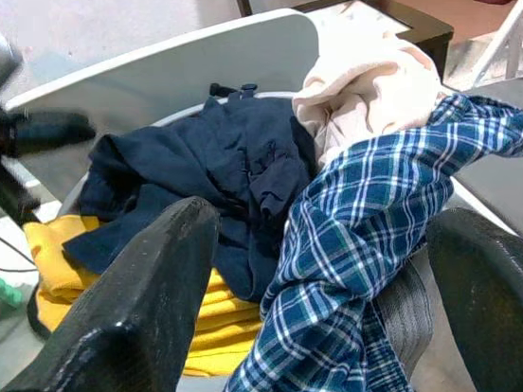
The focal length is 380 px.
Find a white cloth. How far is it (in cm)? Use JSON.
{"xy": [369, 85], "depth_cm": 24.8}
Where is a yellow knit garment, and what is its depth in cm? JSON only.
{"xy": [228, 324], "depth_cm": 27.2}
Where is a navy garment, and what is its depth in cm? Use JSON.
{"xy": [241, 155], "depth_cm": 31.4}
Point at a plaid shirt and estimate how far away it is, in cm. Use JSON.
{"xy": [321, 366], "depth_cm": 17.6}
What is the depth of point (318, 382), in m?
0.176
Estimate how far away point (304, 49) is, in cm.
47.9
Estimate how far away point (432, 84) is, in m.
0.231
